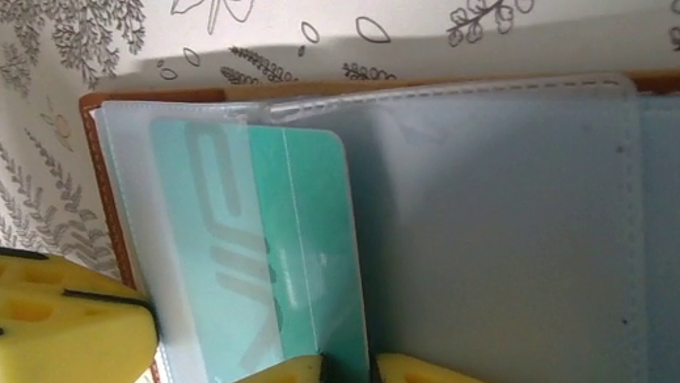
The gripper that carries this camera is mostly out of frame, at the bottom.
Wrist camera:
How far do I need to slide sideways to line up with the teal card @ (257, 194)?
1.7 cm to the left.
How far does the TCP still need to travel forward to reach the level of the teal card @ (257, 194)?
Approximately 1.7 cm.
